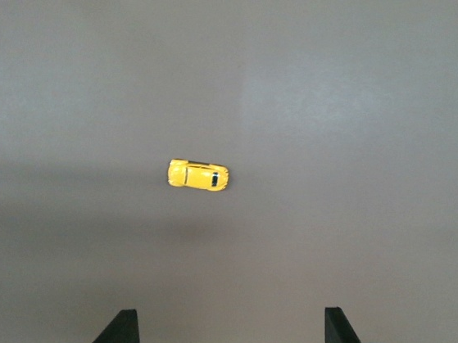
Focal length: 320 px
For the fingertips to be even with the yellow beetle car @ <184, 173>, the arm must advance 15.2 in.
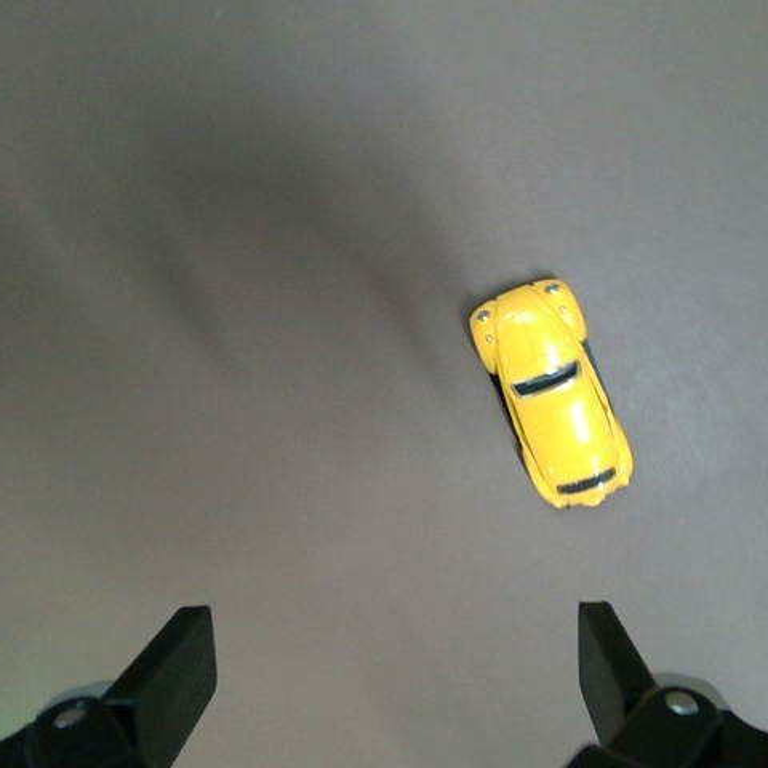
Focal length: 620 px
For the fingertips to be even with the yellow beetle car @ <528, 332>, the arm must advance 3.4 in.
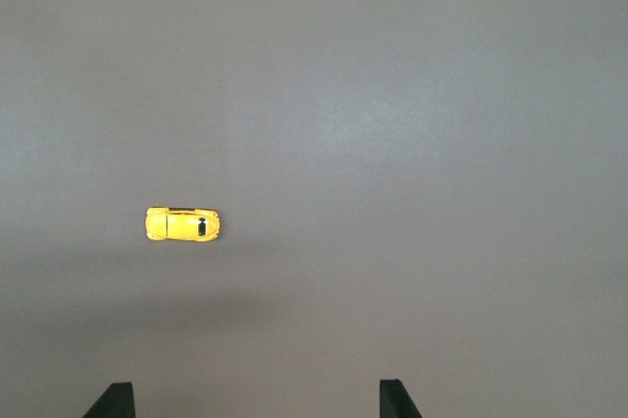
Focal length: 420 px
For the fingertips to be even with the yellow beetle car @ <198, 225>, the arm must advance 16.5 in.
